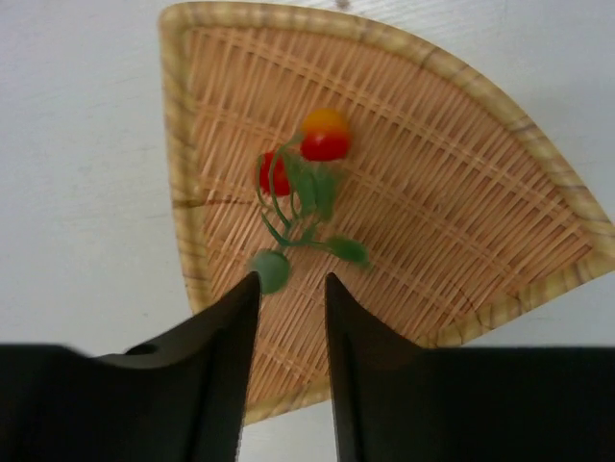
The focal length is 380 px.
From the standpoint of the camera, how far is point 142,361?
6.3 cm

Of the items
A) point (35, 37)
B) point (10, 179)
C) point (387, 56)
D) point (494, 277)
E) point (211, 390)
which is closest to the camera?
point (211, 390)

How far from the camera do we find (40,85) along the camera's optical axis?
234 millimetres

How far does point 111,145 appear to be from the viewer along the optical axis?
24.1cm

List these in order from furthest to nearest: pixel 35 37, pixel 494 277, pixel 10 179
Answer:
pixel 10 179
pixel 35 37
pixel 494 277

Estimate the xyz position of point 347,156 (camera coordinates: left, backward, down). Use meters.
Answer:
(-0.021, -0.205, -0.044)

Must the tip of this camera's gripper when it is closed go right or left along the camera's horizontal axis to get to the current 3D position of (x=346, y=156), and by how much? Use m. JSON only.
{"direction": "right", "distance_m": 0.027}

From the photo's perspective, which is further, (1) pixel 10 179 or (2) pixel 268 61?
(1) pixel 10 179

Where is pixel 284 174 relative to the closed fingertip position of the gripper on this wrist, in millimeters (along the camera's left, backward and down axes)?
(6, -50, -49)

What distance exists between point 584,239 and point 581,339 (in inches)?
3.73

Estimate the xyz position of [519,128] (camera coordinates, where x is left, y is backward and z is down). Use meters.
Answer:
(-0.093, -0.163, -0.047)

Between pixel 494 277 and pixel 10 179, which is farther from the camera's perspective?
pixel 10 179

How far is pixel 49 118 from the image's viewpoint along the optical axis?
0.796 ft

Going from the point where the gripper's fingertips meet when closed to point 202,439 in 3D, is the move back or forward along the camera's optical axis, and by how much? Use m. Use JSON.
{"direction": "back", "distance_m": 0.079}

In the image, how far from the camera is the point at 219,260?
22.7 cm

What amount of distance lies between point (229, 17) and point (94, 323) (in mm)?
267

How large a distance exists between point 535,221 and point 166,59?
19.0 centimetres

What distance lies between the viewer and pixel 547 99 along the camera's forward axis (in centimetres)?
18.0

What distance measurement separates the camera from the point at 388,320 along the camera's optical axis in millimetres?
226

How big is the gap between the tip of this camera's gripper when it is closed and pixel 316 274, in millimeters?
84

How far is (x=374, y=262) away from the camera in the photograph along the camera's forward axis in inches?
8.82

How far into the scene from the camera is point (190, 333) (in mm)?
85

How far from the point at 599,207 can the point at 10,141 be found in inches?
13.74

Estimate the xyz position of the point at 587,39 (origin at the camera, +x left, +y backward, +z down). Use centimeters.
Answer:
(-12.6, -16.7, -8.8)

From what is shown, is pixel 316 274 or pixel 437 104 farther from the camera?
pixel 316 274

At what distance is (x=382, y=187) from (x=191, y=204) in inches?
4.23

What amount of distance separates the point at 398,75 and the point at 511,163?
6.7cm
